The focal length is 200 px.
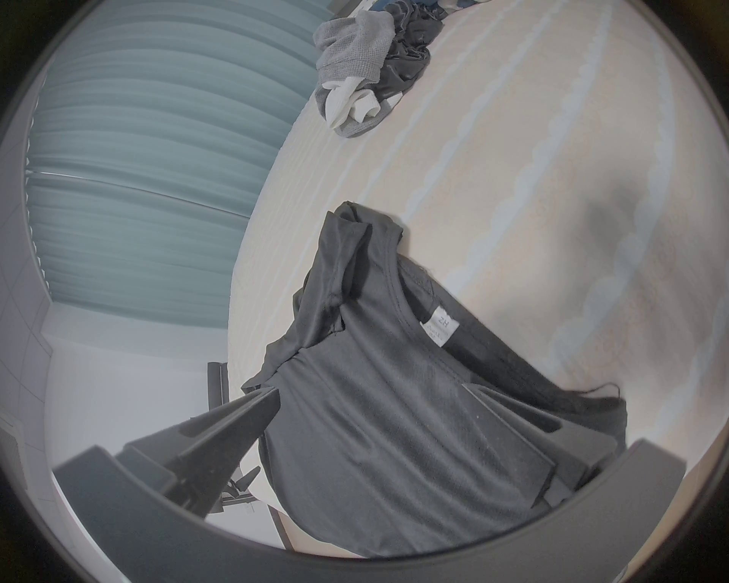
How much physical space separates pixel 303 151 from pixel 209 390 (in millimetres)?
2510

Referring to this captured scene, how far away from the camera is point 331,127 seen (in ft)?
0.796

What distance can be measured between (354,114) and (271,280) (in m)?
0.382

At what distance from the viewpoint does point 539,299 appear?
8.8cm

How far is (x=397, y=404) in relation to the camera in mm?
137

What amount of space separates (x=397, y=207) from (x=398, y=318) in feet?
0.347

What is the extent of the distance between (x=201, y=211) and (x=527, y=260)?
1.846 meters

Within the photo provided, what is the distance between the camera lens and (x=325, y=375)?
0.672ft

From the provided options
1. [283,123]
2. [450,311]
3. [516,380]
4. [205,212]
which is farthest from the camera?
[205,212]

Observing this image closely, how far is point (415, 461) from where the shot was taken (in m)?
0.114

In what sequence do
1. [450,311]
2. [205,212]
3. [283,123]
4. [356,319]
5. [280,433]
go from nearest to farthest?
[450,311], [356,319], [280,433], [283,123], [205,212]

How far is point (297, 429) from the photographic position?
0.249 metres

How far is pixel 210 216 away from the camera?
1.259 metres

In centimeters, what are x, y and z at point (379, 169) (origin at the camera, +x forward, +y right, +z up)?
(20.8, 1.8, 14.3)

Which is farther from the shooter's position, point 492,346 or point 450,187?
point 450,187

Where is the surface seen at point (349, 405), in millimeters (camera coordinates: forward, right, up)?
(167, -13, -105)

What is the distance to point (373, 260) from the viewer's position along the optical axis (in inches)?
6.89

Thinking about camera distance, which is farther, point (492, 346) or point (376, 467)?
point (376, 467)

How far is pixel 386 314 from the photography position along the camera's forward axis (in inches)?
6.34

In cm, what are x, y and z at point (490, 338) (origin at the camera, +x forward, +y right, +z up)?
(10.5, 7.7, -2.8)

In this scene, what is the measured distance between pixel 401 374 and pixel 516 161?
0.175 metres

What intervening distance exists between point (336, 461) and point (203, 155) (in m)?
1.700
